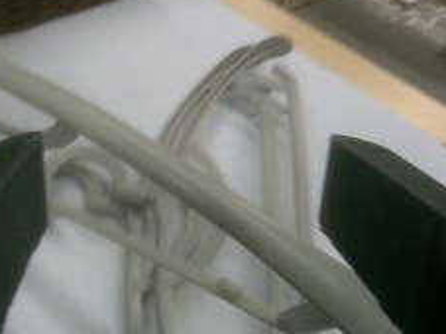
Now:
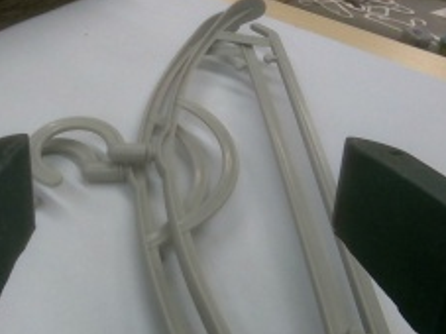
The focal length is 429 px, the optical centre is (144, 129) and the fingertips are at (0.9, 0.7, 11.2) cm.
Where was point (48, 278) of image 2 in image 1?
[43, 302]
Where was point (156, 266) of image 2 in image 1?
[136, 309]
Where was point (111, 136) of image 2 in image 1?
[116, 172]
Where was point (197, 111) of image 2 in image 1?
[202, 155]
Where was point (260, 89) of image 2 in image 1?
[266, 136]
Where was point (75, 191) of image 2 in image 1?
[78, 220]
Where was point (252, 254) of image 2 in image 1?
[224, 326]
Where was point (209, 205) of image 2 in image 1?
[193, 261]
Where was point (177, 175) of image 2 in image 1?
[172, 221]
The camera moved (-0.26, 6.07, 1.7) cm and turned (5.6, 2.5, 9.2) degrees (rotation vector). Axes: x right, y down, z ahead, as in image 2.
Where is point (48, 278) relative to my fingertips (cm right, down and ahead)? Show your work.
Match in image 1: (43, 302)
Lens distortion: small
Without the rotation = (43, 302) rotated by (-5.6, -2.5, -9.2) degrees = (52, 371)
Parallax in y = 371 - 278 = 93 px
Pixels from centre = 371 - 129 = 242 px
Depth = (focal length * move down - pixels from centre * move ahead) / parallax = (429 * 6.07 - 242 * 1.7) / 93 = (2604.03 - 411.4) / 93 = 2192.63 / 93 = 23.6 cm
Right of the camera = (x - centre x) * depth / focal length = (48 - 144) * 23.6 / 429 = -5.3 cm
Down from the camera = (y - centre y) * depth / focal length = (278 - 129) * 23.6 / 429 = 8.2 cm
Offset = (right, down, depth) - fingertips = (-5.3, 8.2, 23.6) - (0.9, 0.7, 11.2) = (-6.2, 7.5, 12.4) cm
Would the fingertips close on that exact spot? no
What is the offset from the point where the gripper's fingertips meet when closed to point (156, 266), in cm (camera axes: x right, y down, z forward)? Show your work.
Match in image 1: (136, 309)
Lens distortion: small
Without the rotation = (136, 309) rotated by (-5.6, -2.5, -9.2) degrees = (150, 361)
Parallax in y = 361 - 266 = 95 px
Pixels from centre = 361 - 129 = 232 px
Depth = (focal length * move down - pixels from centre * move ahead) / parallax = (429 * 6.07 - 232 * 1.7) / 95 = (2604.03 - 394.4) / 95 = 2209.63 / 95 = 23.3 cm
Right of the camera = (x - centre x) * depth / focal length = (156 - 144) * 23.3 / 429 = 0.7 cm
Down from the camera = (y - centre y) * depth / focal length = (266 - 129) * 23.3 / 429 = 7.4 cm
Offset = (right, down, depth) - fingertips = (0.7, 7.4, 23.3) - (0.9, 0.7, 11.2) = (-0.2, 6.7, 12.1) cm
Would the fingertips close on that exact spot? no
